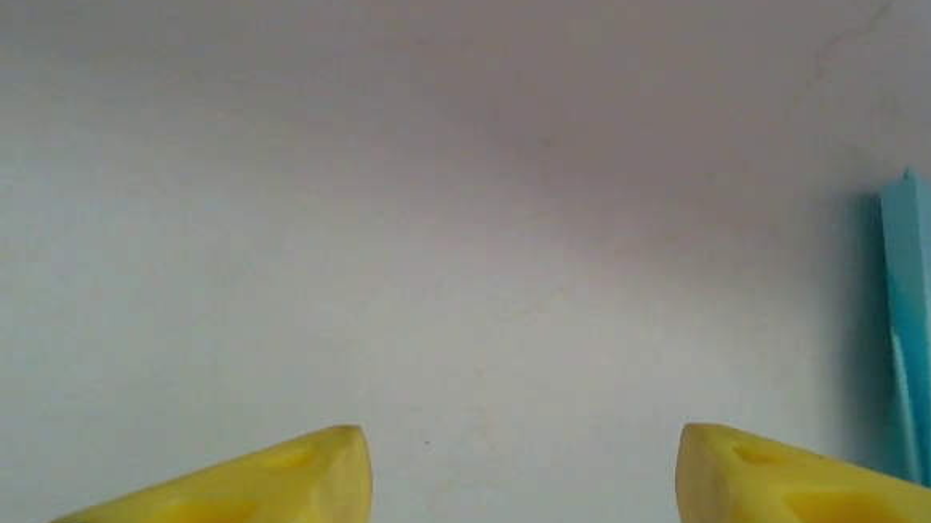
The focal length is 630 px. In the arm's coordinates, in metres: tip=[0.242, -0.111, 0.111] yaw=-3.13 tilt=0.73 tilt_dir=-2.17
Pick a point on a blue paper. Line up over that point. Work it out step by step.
Blue paper: at (922, 215)
Spot straight below the gripper: (363, 385)
Gap right in the image ≈ 0.242 m
Gap up in the image ≈ 0.059 m
Image right, in the arm's axes = (cos(yaw), sin(yaw)) = (cos(-3.13), sin(-3.13)) = (-1.000, -0.012)
Image up, in the arm's axes = (-sin(yaw), cos(yaw)) = (0.012, -1.000)
Move = gap right × image right + gap up × image up = 0.242 × (-1.000, -0.012) + 0.059 × (0.012, -1.000) = (-0.241, -0.062) m
New position = tip + move = (0.242, -0.111) + (-0.241, -0.062) = (0.001, -0.173) m
Length of the move = √((-0.241)² + (-0.062)²) = 0.249 m
Lined up already (within 0.02 m)? 0.249 ≥ 0.02, so no
